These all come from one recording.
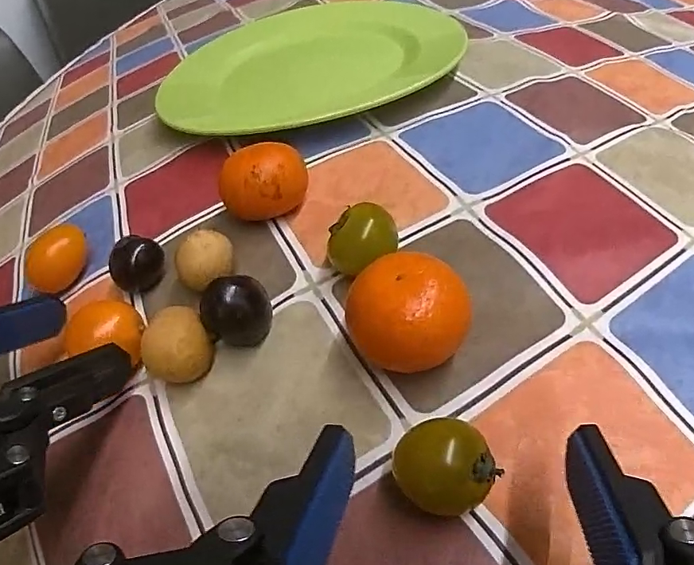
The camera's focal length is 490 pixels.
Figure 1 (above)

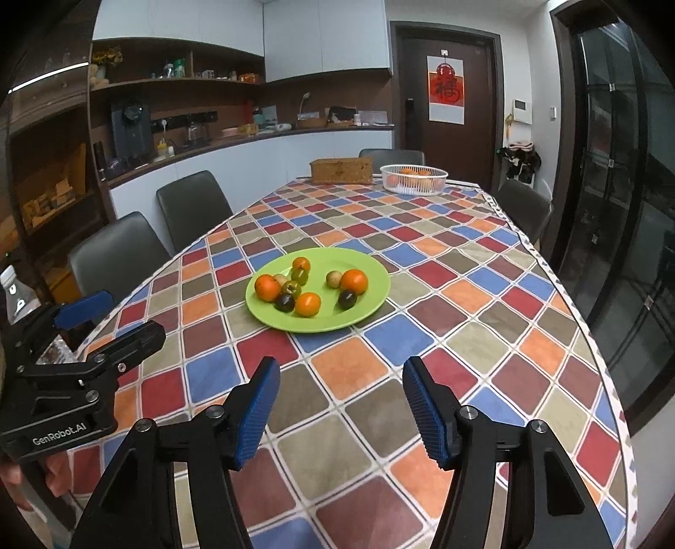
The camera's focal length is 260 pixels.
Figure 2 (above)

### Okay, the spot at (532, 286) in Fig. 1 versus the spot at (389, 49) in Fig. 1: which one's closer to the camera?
the spot at (532, 286) in Fig. 1

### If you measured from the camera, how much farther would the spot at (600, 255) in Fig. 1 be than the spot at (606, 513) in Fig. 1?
~10.6 cm

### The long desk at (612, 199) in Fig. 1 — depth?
~20.1 cm

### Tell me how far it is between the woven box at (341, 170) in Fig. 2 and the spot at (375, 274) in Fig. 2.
~73.4 cm

